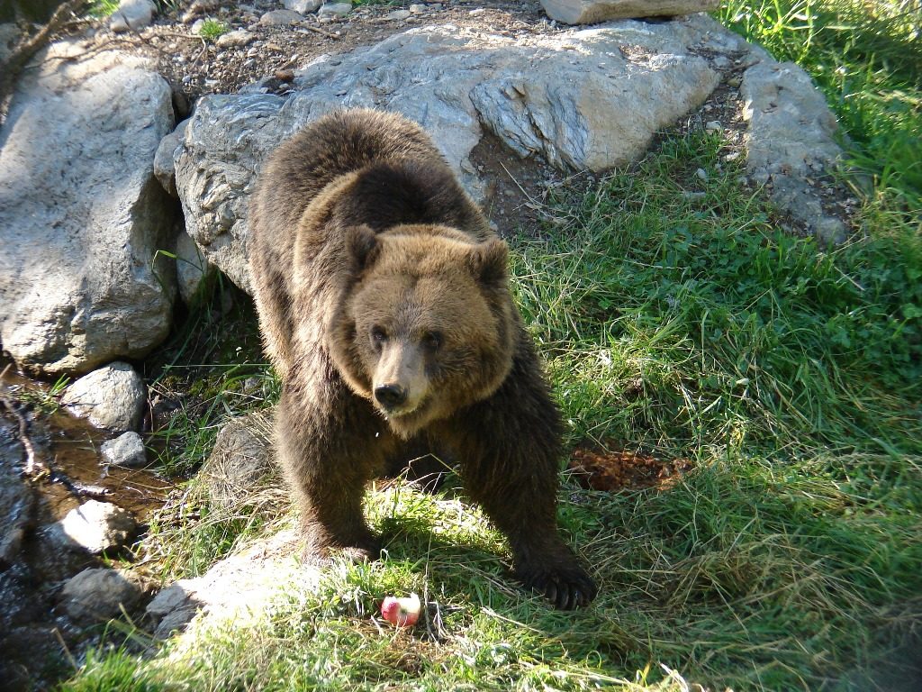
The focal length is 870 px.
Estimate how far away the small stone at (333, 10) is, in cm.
776.6
